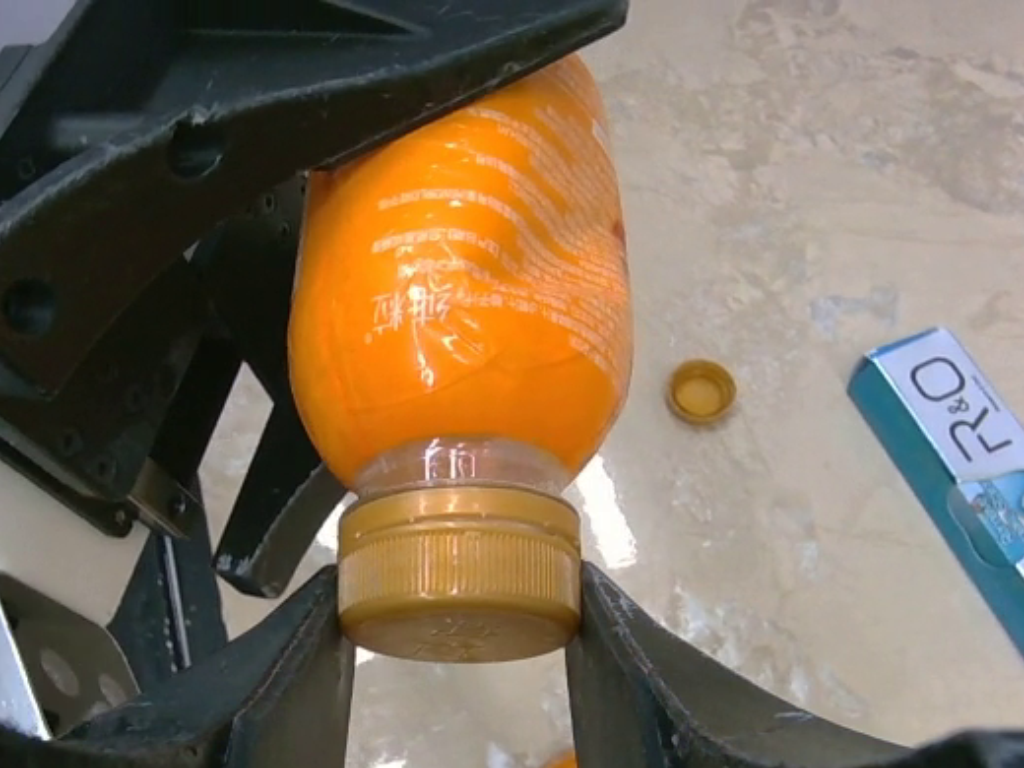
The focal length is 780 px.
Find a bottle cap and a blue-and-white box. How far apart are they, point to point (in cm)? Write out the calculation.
Bottle cap: at (455, 572), depth ≈ 11.1 cm
Blue-and-white box: at (993, 493), depth ≈ 40.1 cm
Gap across the image ≈ 27.7 cm
Depth gap = 40.1 - 11.1 = 29.0 cm
Straight-line distance = sqrt(gap across the image^2 + depth gap^2) = sqrt(27.7^2 + 29.0^2) = 40.1 cm
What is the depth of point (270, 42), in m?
0.129
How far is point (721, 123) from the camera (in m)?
0.546
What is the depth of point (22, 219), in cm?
9.8
